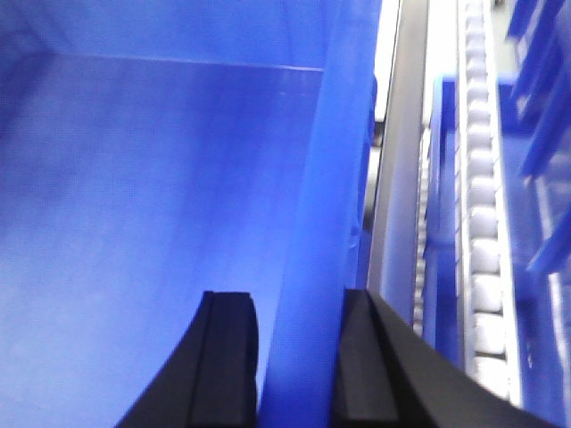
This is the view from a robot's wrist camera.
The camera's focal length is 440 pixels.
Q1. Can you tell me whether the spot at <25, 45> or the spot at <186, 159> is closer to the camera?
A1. The nearer one is the spot at <186, 159>.

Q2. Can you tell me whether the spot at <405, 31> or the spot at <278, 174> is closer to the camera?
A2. The nearer one is the spot at <278, 174>.

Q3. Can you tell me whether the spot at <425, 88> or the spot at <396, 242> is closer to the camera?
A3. The nearer one is the spot at <396, 242>.

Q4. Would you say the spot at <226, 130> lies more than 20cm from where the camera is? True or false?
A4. True.

